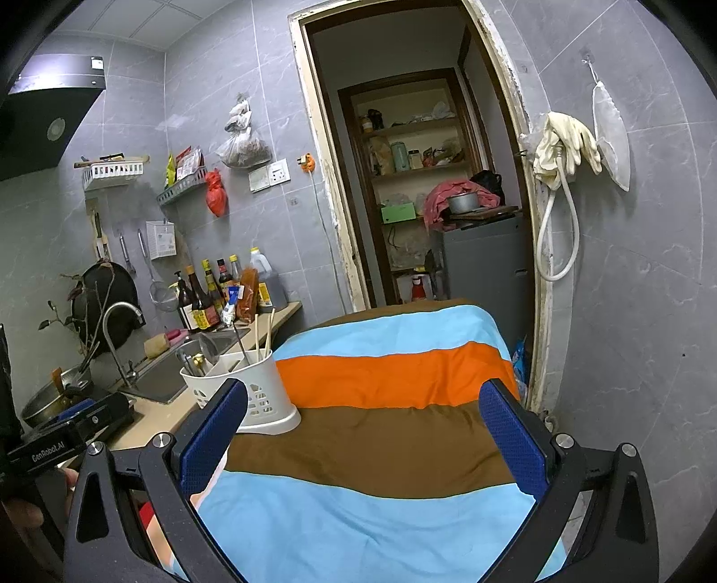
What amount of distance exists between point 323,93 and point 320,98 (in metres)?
0.061

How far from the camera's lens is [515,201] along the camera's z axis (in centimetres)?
139.2

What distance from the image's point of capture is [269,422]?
0.395 metres

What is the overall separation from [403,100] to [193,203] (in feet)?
5.992

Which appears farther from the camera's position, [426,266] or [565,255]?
[426,266]

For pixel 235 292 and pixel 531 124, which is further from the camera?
pixel 235 292

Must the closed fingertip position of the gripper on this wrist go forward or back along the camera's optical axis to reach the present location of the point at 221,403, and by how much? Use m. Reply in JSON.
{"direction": "back", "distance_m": 0.039}

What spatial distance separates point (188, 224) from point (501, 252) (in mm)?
1488

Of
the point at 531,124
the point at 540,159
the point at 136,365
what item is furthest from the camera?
the point at 136,365

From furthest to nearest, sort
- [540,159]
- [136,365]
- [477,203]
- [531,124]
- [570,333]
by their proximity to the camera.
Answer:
[477,203], [570,333], [136,365], [531,124], [540,159]

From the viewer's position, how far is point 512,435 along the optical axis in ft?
0.255

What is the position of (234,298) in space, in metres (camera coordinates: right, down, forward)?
(-0.493, -0.013, 1.005)

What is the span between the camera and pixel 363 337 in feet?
2.081

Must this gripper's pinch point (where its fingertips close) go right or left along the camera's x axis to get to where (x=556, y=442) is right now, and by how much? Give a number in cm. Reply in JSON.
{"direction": "right", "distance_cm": 6.0}

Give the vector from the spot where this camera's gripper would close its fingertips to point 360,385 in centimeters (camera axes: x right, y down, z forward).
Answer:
(0.0, 11.3, 34.9)

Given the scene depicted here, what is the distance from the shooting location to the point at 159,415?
471 millimetres

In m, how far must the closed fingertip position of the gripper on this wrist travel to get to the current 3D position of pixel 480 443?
0.259

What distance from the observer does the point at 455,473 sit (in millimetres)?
257

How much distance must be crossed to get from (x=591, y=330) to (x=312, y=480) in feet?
3.101

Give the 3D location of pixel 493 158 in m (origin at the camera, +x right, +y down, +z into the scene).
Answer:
(0.933, -1.002, 1.580)

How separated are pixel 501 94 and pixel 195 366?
1233 millimetres

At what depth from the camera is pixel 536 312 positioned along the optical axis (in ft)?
3.084

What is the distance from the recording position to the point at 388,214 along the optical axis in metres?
2.016

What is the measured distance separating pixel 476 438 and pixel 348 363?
1.019 ft

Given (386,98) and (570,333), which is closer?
(570,333)

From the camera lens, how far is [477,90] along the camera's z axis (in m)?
1.330

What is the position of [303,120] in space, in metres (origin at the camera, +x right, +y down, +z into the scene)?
(-0.206, -0.657, 0.826)
